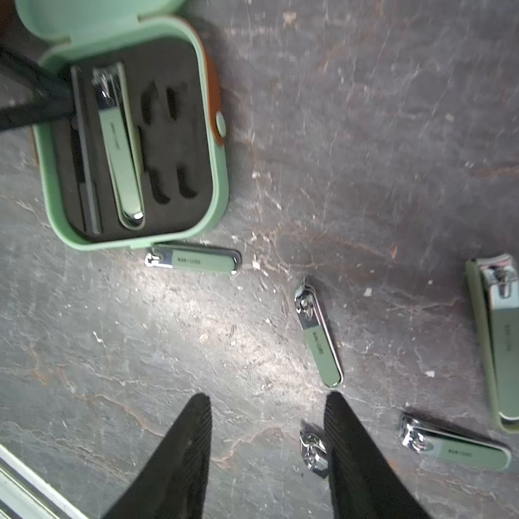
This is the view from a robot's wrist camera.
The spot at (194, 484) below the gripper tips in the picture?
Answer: yes
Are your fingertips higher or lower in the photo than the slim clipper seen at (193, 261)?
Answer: lower
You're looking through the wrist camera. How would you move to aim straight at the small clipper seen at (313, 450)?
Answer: right by 2.6 centimetres, down by 8.9 centimetres
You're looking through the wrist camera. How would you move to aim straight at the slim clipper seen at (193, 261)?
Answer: left by 4.8 centimetres, up by 0.3 centimetres
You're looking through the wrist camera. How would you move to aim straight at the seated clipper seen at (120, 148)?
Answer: left by 9.1 centimetres, up by 6.2 centimetres
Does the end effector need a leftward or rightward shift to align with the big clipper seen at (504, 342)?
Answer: right
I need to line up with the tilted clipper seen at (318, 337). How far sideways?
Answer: right by 2.8 centimetres
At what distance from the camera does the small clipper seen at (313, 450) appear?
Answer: 17.4 centimetres
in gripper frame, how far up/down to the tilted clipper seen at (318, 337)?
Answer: down by 3.0 centimetres
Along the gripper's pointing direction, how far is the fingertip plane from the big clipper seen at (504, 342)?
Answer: 5.0 centimetres
